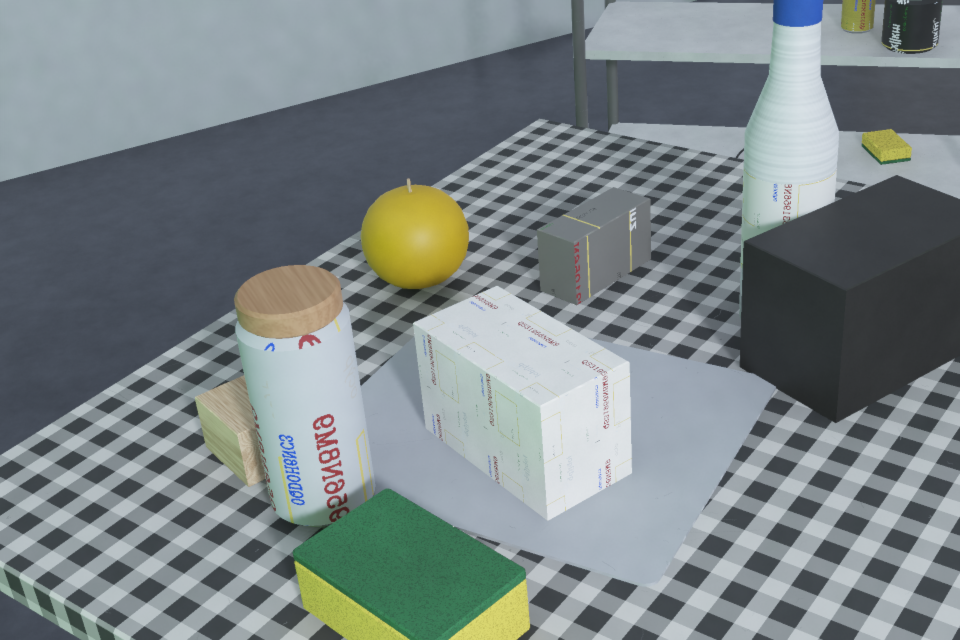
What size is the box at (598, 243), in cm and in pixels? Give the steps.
Real size: about 9.8 cm
Edge pixels: (540, 276), (650, 215)
Size in the image = sqrt((650 - 540)^2 + (276 - 215)^2) = 126 px
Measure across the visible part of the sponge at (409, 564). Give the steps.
Real size: about 11.6 cm
Edge pixels: (295, 564), (517, 564)
Size in the image = 517 - 295 = 222 px
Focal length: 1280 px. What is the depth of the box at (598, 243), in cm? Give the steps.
Distance from the camera = focal length * real size / size in the image = 1280 * 9.8 / 126 = 99.6 cm
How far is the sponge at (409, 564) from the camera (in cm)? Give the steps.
Distance from the camera = focal length * real size / size in the image = 1280 * 11.6 / 222 = 66.9 cm
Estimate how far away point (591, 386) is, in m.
0.709
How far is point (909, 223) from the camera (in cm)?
80.6
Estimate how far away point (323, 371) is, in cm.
68.7
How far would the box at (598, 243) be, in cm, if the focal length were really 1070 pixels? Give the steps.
Distance from the camera = focal length * real size / size in the image = 1070 * 9.8 / 126 = 83.2 cm
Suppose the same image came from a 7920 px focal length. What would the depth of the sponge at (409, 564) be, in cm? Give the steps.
Distance from the camera = focal length * real size / size in the image = 7920 * 11.6 / 222 = 413.8 cm
